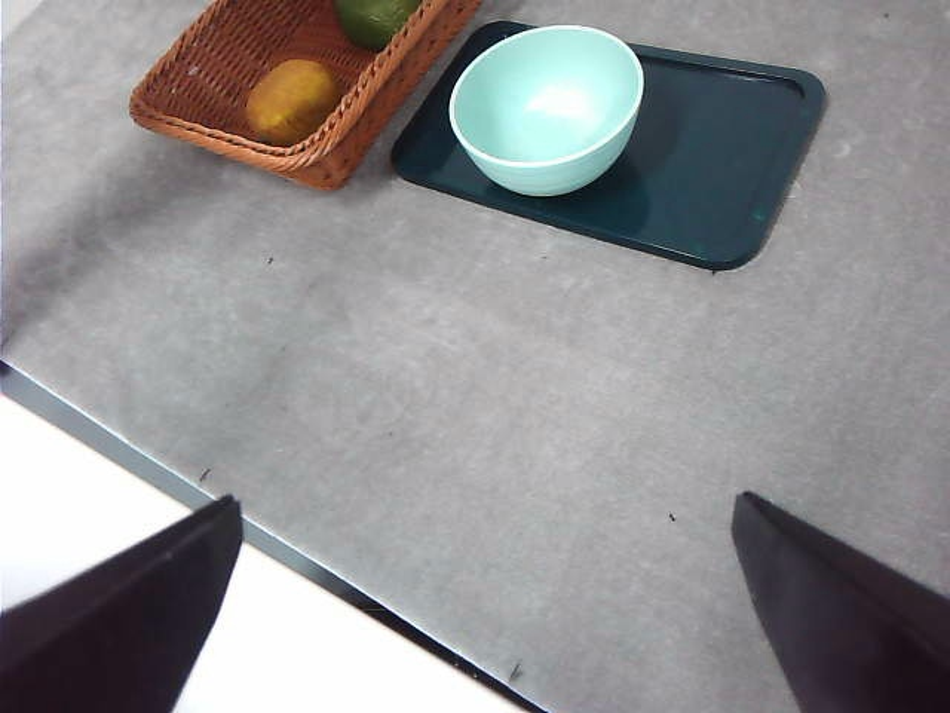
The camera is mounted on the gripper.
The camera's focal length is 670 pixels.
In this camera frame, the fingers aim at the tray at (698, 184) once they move up.
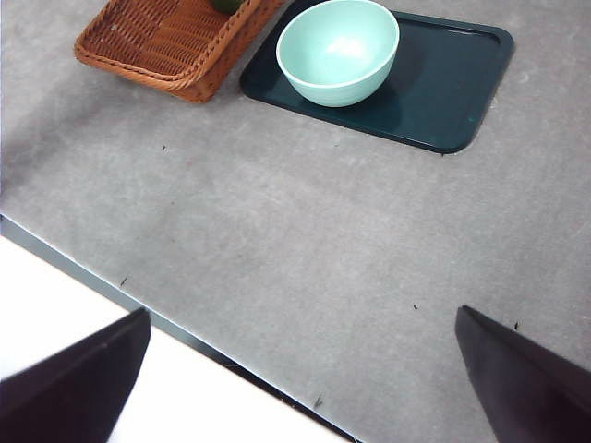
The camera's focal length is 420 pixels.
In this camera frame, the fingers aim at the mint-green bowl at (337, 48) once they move up.
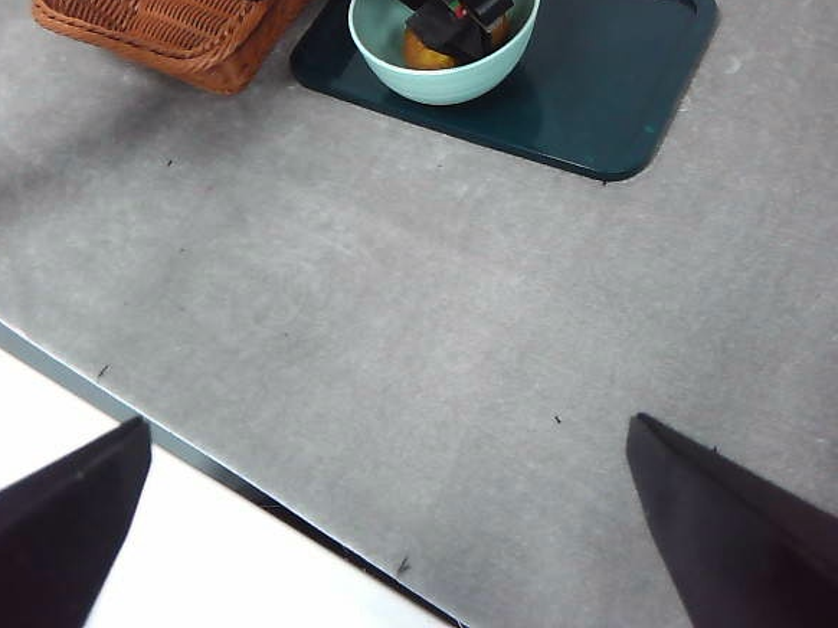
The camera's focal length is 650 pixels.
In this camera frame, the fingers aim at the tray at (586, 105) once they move up.
